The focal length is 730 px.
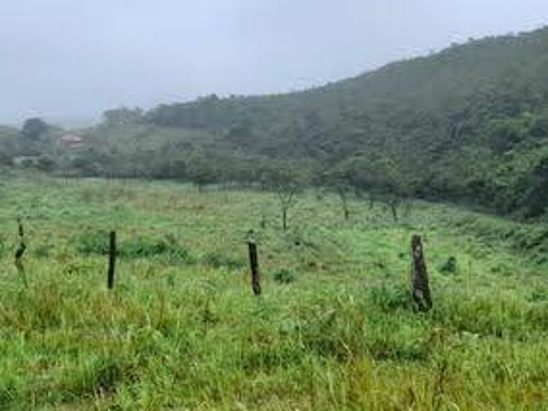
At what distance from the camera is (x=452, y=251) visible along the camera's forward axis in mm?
35673

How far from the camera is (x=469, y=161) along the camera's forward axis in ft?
235

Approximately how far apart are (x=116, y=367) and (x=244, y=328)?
2.34m

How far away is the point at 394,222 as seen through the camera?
50.0 metres

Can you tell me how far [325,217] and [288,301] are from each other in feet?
132

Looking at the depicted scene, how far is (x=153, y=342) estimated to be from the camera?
8.15m

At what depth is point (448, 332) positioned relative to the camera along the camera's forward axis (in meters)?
8.96

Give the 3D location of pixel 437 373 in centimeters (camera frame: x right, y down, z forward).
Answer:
(148, 156, 700)

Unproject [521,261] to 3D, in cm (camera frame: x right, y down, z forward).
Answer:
(1039, 244, 3310)

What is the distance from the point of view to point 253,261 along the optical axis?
39.9 ft

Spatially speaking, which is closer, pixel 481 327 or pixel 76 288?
pixel 481 327

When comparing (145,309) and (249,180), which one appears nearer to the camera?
(145,309)

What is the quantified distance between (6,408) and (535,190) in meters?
50.6

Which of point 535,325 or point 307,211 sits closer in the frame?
point 535,325

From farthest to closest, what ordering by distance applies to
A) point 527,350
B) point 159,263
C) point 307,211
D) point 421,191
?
point 421,191 → point 307,211 → point 159,263 → point 527,350

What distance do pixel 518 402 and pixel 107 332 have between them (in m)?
4.72

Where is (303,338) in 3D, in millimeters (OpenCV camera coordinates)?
(321, 1512, 8370)

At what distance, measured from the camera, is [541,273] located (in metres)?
29.6

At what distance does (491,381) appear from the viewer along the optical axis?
6.80 m

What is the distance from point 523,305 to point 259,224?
107 ft

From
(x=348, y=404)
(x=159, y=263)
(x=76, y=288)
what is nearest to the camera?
(x=348, y=404)

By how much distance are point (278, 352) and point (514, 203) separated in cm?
5029

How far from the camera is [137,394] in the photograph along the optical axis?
6.60m
